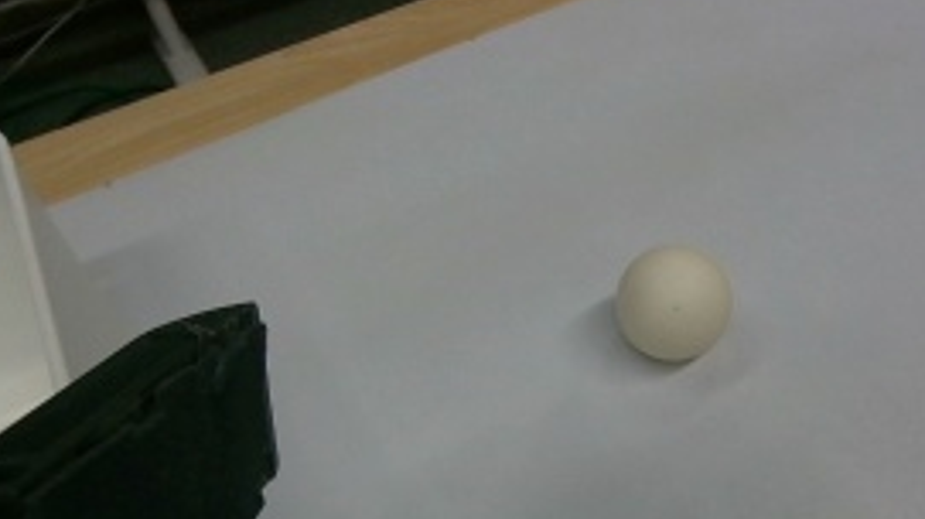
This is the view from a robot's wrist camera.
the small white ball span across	4 cm
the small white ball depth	24 cm
